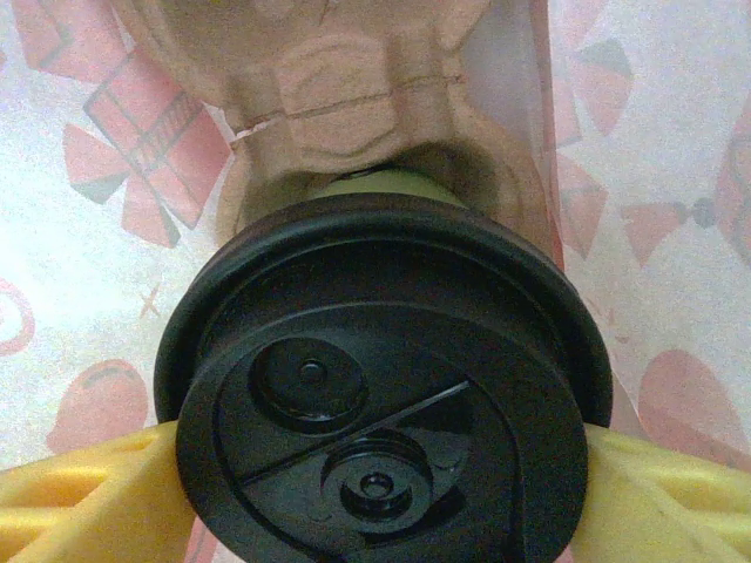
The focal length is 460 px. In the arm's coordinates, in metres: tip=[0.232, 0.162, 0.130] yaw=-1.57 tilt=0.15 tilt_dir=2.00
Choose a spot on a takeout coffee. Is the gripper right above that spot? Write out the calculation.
Takeout coffee: pixel (381, 388)
Spot straight below the gripper: (379, 446)
Offset right in the image ≈ 0.002 m
Offset up in the image ≈ 0.025 m
Image right, in the arm's axes = (cos(yaw), sin(yaw)) = (cos(-1.57), sin(-1.57)) = (0.001, -1.000)
Image up, in the arm's axes = (-sin(yaw), cos(yaw)) = (1.000, 0.001)
Move = offset right · image right + offset up · image up = 0.002 · (0.001, -1.000) + 0.025 · (1.000, 0.001) = (0.025, -0.002) m
New position = tip + move = (0.232, 0.162) + (0.025, -0.002) = (0.257, 0.160) m
Distance to move = √(0.025² + (-0.002)²) = 0.025 m
Lined up (within 0.02 m)? 0.025 ≥ 0.02, so no
